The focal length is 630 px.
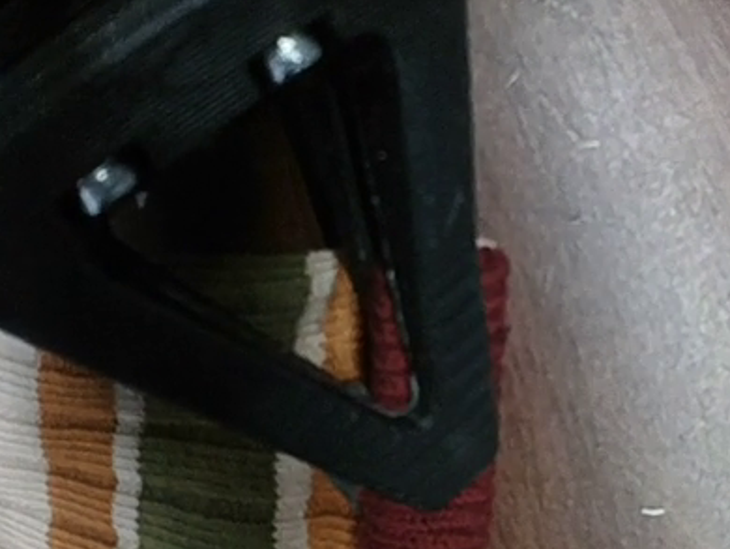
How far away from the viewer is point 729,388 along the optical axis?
0.308 ft

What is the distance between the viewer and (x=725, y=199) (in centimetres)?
9.8

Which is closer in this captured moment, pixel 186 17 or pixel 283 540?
pixel 186 17

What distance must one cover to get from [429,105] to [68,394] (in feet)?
0.292

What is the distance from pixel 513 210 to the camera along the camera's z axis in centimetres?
10.6

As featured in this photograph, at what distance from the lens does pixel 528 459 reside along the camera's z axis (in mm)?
100

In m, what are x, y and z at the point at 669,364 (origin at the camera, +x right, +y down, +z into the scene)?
(0.051, 0.015, 0.097)

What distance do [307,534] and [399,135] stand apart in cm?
6.9

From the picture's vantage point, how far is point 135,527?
10.7cm

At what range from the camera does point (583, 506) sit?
9.7 cm

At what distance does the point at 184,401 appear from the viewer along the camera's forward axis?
0.064 meters

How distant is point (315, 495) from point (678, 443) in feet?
0.204

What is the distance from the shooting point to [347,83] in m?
0.071

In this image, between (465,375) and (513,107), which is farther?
(513,107)

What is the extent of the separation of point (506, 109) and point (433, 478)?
65 millimetres

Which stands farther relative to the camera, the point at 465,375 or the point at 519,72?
the point at 519,72

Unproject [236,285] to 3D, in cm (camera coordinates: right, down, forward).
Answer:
(-2.3, 0.2, 11.1)

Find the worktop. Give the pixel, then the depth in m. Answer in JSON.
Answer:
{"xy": [697, 315], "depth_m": 0.097}
